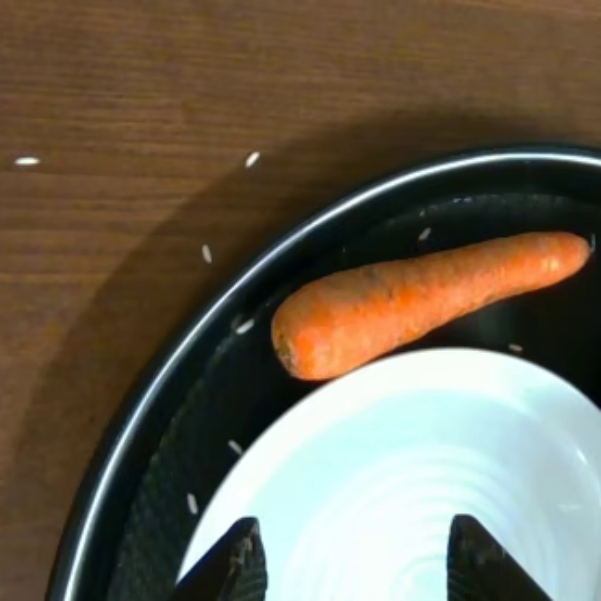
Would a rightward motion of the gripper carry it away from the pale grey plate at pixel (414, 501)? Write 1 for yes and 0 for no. 0
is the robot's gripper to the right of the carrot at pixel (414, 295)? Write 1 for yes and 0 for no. 0
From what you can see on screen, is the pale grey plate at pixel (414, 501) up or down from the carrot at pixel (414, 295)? down
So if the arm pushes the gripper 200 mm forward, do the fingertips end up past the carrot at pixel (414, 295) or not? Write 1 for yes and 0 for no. 1
